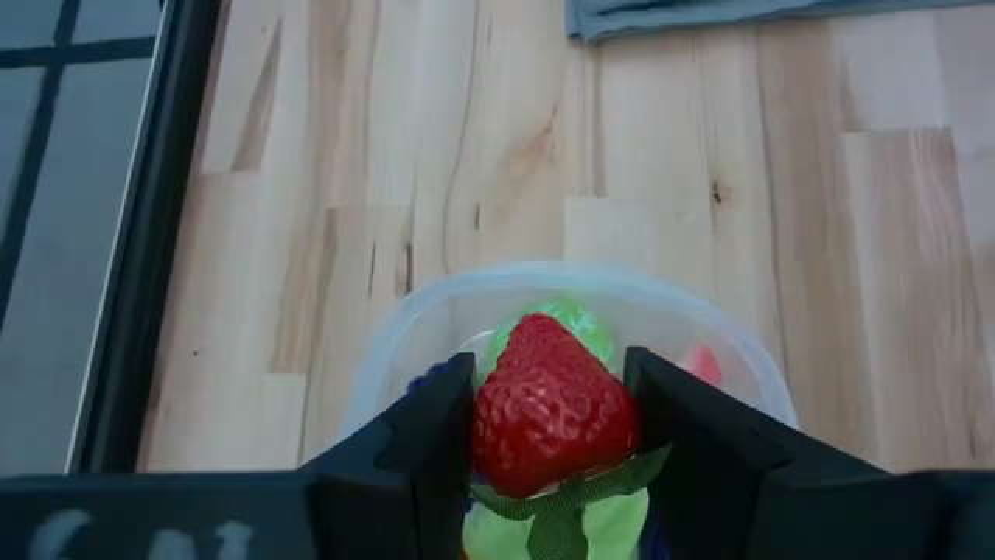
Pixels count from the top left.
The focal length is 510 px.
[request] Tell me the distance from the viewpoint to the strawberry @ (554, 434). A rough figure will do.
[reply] 8 cm
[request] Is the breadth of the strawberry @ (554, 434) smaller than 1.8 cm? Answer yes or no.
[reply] no
